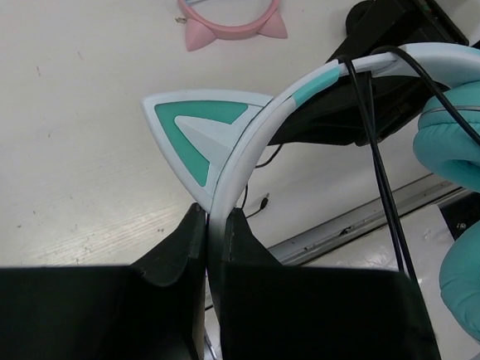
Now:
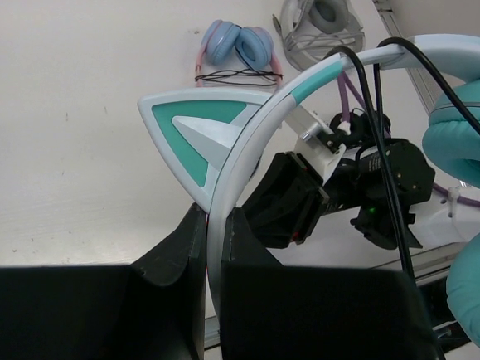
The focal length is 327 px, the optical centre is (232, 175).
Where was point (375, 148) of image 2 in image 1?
moved
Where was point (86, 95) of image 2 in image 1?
[54, 41]
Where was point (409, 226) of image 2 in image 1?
hidden
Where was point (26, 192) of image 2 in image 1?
[16, 162]
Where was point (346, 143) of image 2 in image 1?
moved
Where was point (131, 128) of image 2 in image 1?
[113, 70]
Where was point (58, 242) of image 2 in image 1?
[62, 210]
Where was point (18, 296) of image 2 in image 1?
on the gripper
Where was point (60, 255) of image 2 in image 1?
[67, 222]
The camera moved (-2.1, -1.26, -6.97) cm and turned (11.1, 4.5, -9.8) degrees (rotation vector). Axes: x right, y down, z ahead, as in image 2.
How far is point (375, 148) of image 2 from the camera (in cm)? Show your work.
Match in image 1: it moved, so can't triangulate
Depth by eye: about 37.8 cm
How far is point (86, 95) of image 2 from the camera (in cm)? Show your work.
Match in image 1: (54, 41)
Lens distortion: small
Without the rotation = (54, 41) rotated by (-11.1, -4.5, 9.8) degrees = (53, 77)
Disparity in x = 53 - 86 = -33 px
Pixels from centre = 53 - 232 = -179 px
Depth = (focal length * move right - pixels from centre * move ahead) / disparity = (327 * (-2.1) - (-179) * (-6.97)) / (-33) = (-686.7 - 1247.63) / (-33) = -1934.33 / (-33) = 58.6 cm
